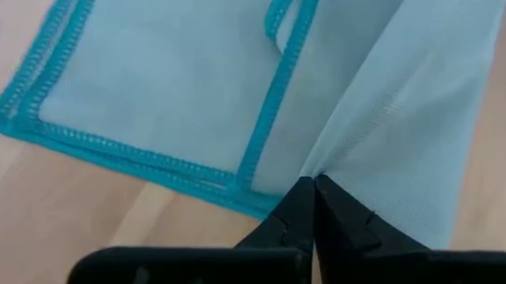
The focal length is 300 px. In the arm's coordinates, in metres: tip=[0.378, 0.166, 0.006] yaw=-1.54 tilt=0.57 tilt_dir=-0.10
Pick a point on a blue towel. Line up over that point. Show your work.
Blue towel: pixel (322, 160)
Where the gripper would land: (307, 191)
Error right in the picture ≈ 0.004 m
Error up in the picture ≈ 0.012 m
Picture right, in the arm's axes = (cos(yaw), sin(yaw)) = (cos(-1.54), sin(-1.54)) = (0.031, -1.000)
Picture up, in the arm's axes = (-sin(yaw), cos(yaw)) = (1.000, 0.031)
Move = error right × picture right + error up × picture up = 0.004 × (0.031, -1.000) + 0.012 × (1.000, 0.031) = (0.012, -0.004) m
Target = tip + move = (0.378, 0.166) + (0.012, -0.004) = (0.390, 0.162) m
Length of the move = √(0.012² + (-0.004)²) = 0.013 m
Lined up to begin with (within 0.02 m)? 0.013 < 0.02, so yes
